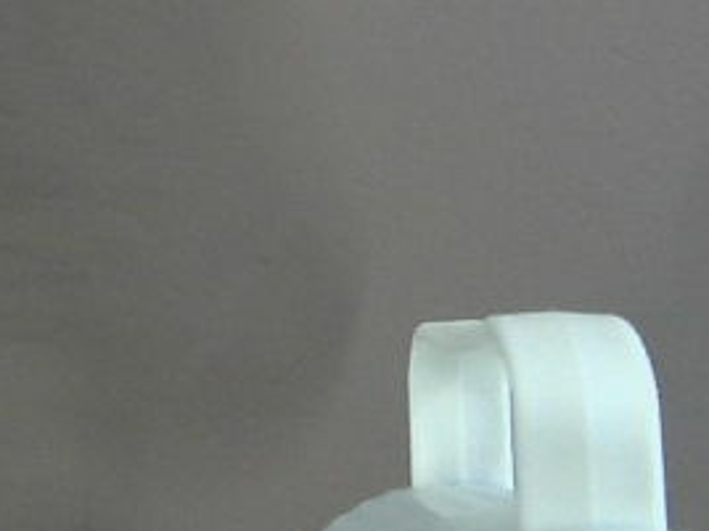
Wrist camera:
Q: Which is nearer in depth, the point at (567, 392) or the point at (167, 212)?
A: The point at (567, 392) is nearer.
Q: Distance of the point at (72, 1) from the lens in cm?
A: Looks like 29.5 cm.
Q: Q: distance between the point at (374, 421) and the point at (130, 9) in cm?
A: 12.1 cm or so.
Q: From this vantage point, how far off is the point at (130, 9) in cm?
A: The depth is 29.9 cm.
Q: What's the camera's distance to the point at (374, 421) in cm?
A: About 31.8 cm.
